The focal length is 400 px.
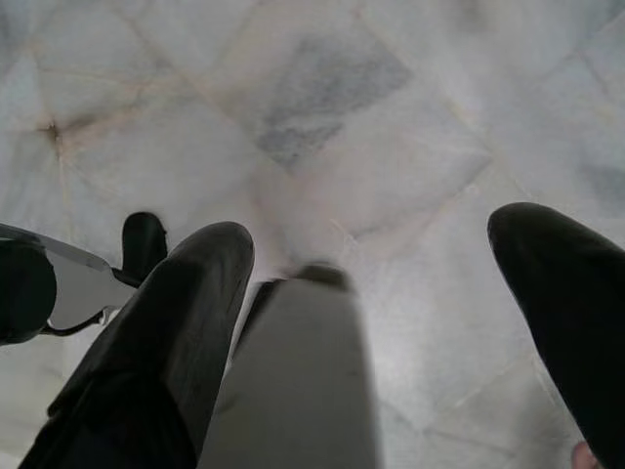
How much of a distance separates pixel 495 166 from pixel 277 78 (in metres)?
0.37

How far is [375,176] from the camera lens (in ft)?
2.06

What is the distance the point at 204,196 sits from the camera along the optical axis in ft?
2.08

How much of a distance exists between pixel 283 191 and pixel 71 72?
15.04 inches

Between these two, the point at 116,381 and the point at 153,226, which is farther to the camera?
the point at 153,226

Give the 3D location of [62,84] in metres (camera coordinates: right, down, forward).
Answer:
(-0.392, -0.225, 0.622)

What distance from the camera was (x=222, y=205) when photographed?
0.63m

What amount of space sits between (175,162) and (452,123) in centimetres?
44.4

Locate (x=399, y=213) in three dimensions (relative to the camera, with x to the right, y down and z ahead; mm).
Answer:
(142, -22, 629)

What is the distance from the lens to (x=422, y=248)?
24.86 inches

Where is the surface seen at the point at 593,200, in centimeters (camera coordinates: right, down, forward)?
(45.3, -4.2, 62.6)

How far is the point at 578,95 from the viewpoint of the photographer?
24.24 inches

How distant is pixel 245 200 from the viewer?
63.1 cm

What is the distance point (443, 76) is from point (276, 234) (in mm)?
362

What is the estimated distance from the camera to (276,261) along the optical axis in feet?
2.09

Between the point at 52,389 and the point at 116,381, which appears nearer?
the point at 116,381

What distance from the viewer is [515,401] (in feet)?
2.10

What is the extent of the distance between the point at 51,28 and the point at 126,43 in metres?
0.12

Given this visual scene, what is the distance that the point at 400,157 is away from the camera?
62.5 cm

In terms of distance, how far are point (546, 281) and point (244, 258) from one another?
0.219 feet
